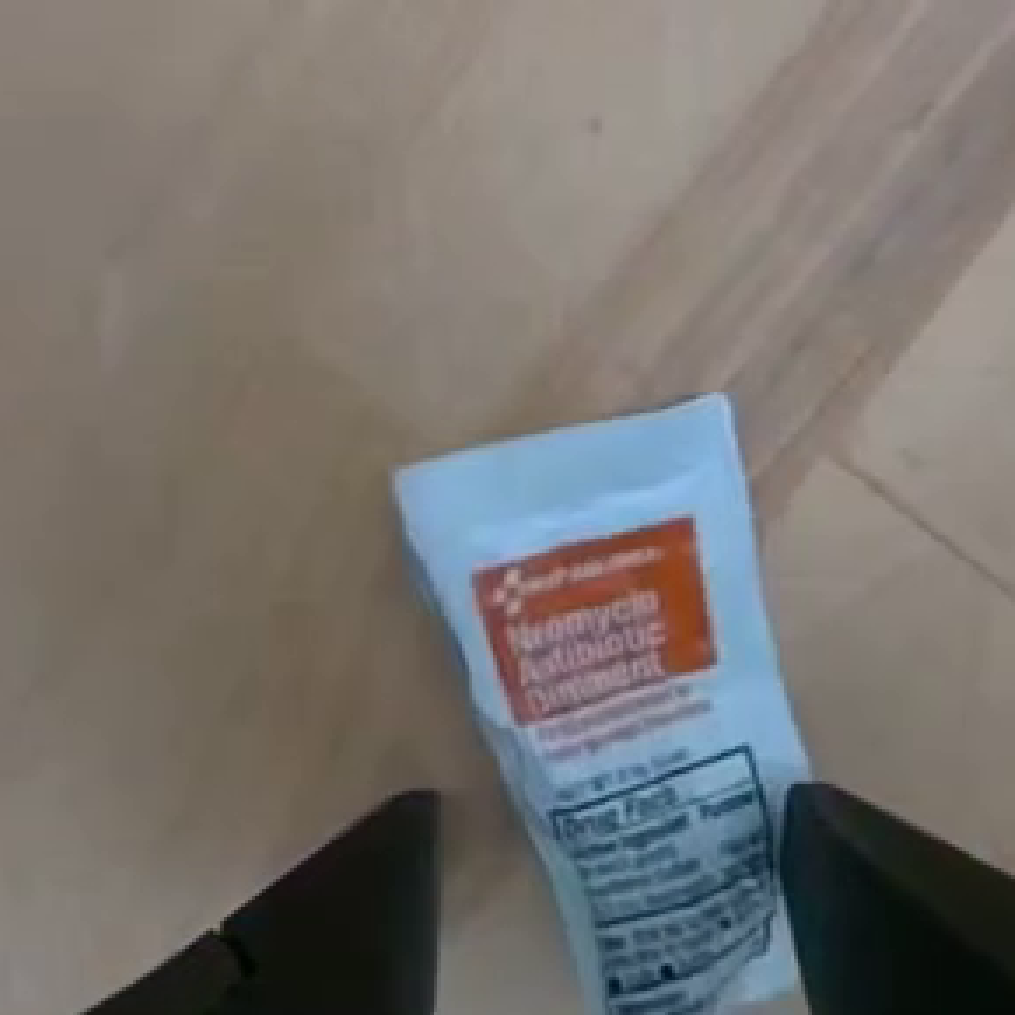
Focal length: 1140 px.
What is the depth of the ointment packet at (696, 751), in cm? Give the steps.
Actual size ≈ 2.8 cm
Endpoints: (513, 791), (797, 730)
Size in the image = √((797 - 513)² + (791 - 730)²) = 290 px
Depth = focal length × actual size / size in the image = 1140 × 2.8 / 290 = 11.0 cm
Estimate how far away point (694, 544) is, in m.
0.105
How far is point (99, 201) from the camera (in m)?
0.093
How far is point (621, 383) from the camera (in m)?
0.101
